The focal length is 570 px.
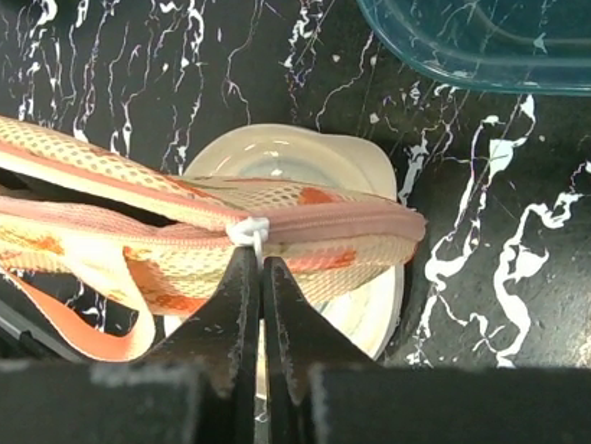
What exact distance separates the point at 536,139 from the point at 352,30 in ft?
0.434

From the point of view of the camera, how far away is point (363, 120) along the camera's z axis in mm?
361

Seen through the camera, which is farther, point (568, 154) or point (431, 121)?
point (431, 121)

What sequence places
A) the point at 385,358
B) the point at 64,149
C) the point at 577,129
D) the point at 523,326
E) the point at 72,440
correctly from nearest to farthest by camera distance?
the point at 72,440, the point at 64,149, the point at 577,129, the point at 523,326, the point at 385,358

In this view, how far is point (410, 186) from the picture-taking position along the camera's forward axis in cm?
34.8

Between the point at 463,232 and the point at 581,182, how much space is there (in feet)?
0.222

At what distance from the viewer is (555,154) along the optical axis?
30.4cm

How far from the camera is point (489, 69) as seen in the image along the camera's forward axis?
239mm

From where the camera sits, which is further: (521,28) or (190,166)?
(190,166)

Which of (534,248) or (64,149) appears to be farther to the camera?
(534,248)

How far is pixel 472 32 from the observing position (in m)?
0.321

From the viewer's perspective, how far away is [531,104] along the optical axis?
309 mm

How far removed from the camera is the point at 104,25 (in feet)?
1.583

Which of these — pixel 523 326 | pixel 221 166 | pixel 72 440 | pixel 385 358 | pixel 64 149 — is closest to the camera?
pixel 72 440

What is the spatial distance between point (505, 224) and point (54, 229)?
0.239 meters

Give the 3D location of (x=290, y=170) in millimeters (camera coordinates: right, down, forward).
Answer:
(-4, -35, 380)

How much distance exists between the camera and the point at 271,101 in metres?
0.396

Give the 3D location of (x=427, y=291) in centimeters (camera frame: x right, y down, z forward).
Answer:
(8.0, 4.2, 34.8)

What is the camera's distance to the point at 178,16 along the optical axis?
43.7cm

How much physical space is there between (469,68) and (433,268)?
139 millimetres

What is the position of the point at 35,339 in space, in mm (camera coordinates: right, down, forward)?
(-266, 120, 570)

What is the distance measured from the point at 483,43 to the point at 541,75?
99 mm

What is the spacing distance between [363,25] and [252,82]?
92 mm
